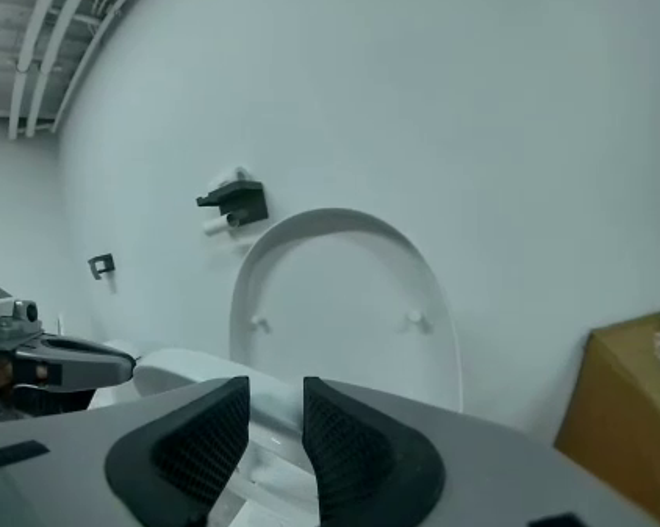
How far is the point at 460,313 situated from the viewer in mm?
497

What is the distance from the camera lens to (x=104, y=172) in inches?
34.82

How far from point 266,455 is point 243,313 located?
12.50 inches

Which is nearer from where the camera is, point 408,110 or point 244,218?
point 408,110

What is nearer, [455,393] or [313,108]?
[455,393]

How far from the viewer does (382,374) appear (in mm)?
336

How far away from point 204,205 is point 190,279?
1.087 feet

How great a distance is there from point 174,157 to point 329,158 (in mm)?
586

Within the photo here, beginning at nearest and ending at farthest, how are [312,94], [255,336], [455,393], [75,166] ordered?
[455,393] → [255,336] → [312,94] → [75,166]

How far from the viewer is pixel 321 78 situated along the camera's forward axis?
1.592 ft

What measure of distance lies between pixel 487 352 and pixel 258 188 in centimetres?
66.8

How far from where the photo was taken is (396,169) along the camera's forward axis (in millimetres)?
481

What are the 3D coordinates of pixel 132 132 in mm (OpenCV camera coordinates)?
(-859, -615, 750)

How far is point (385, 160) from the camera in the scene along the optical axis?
0.48m

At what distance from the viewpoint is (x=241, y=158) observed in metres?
0.59

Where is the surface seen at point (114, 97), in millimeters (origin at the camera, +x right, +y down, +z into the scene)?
(-1074, -906, 765)

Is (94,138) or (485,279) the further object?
(94,138)

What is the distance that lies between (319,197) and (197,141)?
473mm

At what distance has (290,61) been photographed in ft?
1.63

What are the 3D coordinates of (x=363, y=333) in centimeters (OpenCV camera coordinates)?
(5.1, 10.2, 34.6)

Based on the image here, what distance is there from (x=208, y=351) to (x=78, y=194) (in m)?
1.57

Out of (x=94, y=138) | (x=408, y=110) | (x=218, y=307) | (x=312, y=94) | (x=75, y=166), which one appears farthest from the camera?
(x=75, y=166)

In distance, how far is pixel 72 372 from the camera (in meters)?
0.10
